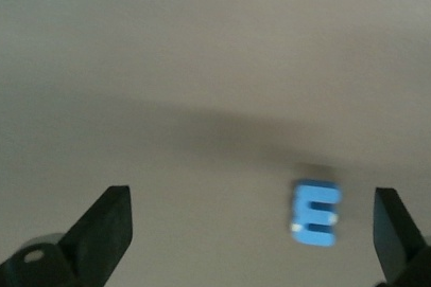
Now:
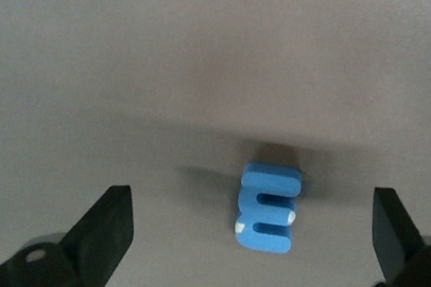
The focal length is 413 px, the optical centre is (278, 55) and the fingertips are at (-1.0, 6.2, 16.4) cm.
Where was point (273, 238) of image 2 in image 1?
[321, 235]
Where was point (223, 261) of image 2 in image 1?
[281, 253]
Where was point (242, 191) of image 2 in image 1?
[296, 199]
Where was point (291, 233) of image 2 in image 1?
[335, 230]
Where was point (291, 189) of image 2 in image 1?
[333, 197]
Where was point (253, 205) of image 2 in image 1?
[305, 211]
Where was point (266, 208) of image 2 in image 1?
[316, 212]
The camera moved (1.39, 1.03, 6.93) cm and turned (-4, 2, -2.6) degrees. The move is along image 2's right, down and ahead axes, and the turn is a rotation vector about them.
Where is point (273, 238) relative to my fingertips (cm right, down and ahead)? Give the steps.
Match in image 1: (321, 235)
Lens distortion: small
With the camera's turn undone = (321, 235) rotated by (4, -2, 2.6) degrees = (298, 203)
Disparity in y = 203 − 238 = -35 px
Pixels from centre = 203 − 55 = 148 px
Depth = (focal length × move down − pixels from centre × move ahead) ÷ disparity = (413 × 1.03 − 148 × 6.93) ÷ (-35) = (425.39 − 1025.64) ÷ (-35) = -600.25 ÷ (-35) = 17.1 cm
Right of the camera = (x − centre x) × depth ÷ focal length = (273 − 278) × 17.1 ÷ 413 = -0.2 cm
Down from the camera = (y − centre y) × depth ÷ focal length = (238 − 55) × 17.1 ÷ 413 = 7.6 cm
Offset = (right, down, depth) − fingertips = (-0.2, 7.6, 17.1) − (-1.0, 6.2, 16.4) = (0.8, 1.4, 0.7) cm
Would closing now pinch that exact spot? maybe
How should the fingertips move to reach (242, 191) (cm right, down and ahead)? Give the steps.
Match in image 1: (296, 199)
Lens distortion: small
With the camera's turn undone = (296, 199) rotated by (4, -2, 2.6) degrees = (276, 168)
Disparity in x = 276 − 242 = 34 px
Pixels from centre = 276 − 278 = -2 px
Depth = (focal length × move right − pixels from centre × move ahead) ÷ disparity = (413 × 1.39 − (-2) × 6.93) ÷ 34 = (574.07 − (-13.86)) ÷ 34 = 587.93 ÷ 34 = 17.3 cm
Right of the camera = (x − centre x) × depth ÷ focal length = (242 − 278) × 17.3 ÷ 413 = -1.5 cm
Down from the camera = (y − centre y) × depth ÷ focal length = (191 − 55) × 17.3 ÷ 413 = 5.7 cm
Offset = (right, down, depth) − fingertips = (-1.5, 5.7, 17.3) − (-1.0, 6.2, 16.4) = (-0.5, -0.5, 0.9) cm
Would closing now pinch that exact spot? maybe
